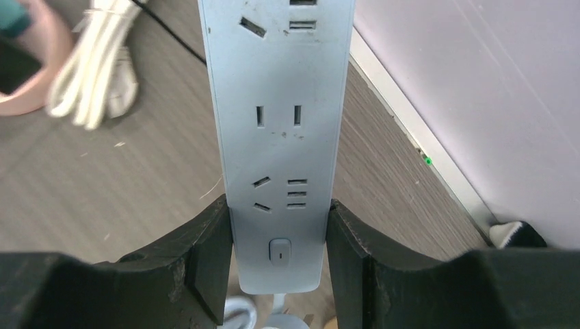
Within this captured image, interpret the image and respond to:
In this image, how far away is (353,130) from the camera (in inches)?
11.07

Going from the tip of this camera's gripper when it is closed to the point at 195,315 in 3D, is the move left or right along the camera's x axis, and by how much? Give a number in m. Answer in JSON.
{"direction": "left", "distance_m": 0.021}

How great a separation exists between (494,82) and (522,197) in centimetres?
11.6

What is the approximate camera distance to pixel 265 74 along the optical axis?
92 millimetres

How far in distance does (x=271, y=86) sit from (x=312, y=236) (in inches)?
2.84

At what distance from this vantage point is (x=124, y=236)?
24.0cm

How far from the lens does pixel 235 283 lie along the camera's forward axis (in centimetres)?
25.3

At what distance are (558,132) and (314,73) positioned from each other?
8.01 inches

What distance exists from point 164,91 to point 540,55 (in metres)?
0.27

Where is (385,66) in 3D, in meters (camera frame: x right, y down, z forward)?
(0.096, -0.098, 0.286)

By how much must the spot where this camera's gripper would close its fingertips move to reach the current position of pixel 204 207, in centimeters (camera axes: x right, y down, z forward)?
(-6.7, 1.5, 10.3)

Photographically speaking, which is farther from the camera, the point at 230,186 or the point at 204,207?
the point at 204,207

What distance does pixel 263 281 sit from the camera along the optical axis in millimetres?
155

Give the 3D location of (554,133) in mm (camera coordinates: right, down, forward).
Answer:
(183, -24, 200)

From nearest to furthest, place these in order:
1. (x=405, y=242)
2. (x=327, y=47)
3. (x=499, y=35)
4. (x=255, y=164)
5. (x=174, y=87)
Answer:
(x=327, y=47) → (x=255, y=164) → (x=499, y=35) → (x=174, y=87) → (x=405, y=242)

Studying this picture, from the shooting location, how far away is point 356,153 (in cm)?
28.0

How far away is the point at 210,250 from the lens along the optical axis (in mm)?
92

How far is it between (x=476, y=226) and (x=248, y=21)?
1.034 ft

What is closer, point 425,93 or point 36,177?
point 36,177

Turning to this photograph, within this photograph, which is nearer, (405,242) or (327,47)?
(327,47)

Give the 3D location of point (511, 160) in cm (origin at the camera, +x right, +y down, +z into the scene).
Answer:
(18.7, -0.7, 24.4)

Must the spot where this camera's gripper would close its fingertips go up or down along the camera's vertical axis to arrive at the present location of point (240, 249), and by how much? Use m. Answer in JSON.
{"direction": "down", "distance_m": 0.020}

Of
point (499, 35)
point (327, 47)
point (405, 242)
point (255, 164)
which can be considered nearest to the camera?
point (327, 47)

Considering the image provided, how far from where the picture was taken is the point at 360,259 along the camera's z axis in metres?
0.08

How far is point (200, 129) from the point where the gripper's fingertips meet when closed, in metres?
0.14

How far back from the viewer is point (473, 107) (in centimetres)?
23.9

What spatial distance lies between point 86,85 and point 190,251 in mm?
189
